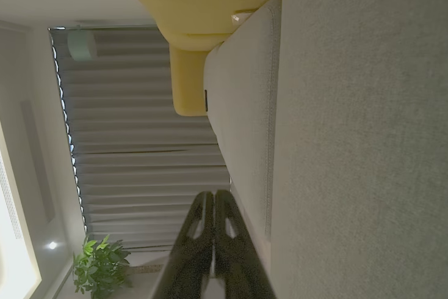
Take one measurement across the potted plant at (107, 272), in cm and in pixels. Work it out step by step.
Real size: about 60.3 cm
Endpoints: (73, 274), (127, 272)
Size in pixels = sqrt((127 - 73)^2 + (274 - 272)^2) = 54 px
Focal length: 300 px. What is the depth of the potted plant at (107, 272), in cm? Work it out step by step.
Depth = focal length * real size / size in pixels = 300 * 60.3 / 54 = 335.0 cm
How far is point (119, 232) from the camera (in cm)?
424.1
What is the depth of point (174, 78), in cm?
283.9
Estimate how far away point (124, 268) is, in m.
3.685
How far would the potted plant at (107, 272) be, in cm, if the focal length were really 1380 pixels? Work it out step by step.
Depth = focal length * real size / size in pixels = 1380 * 60.3 / 54 = 1541.0 cm
